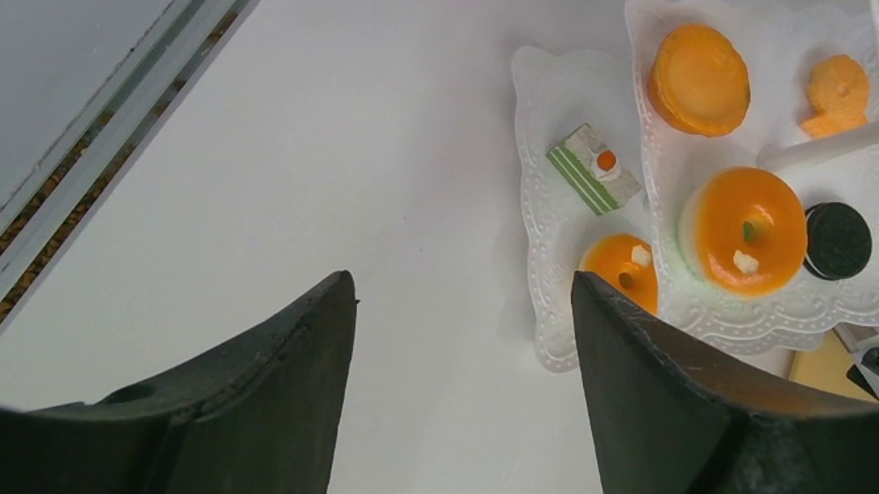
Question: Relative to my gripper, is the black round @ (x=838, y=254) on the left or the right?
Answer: right

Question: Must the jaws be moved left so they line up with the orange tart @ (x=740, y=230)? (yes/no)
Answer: no

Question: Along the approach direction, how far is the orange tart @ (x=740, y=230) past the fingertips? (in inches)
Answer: 3.8

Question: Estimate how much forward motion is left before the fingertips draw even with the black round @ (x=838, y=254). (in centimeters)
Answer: 10.8

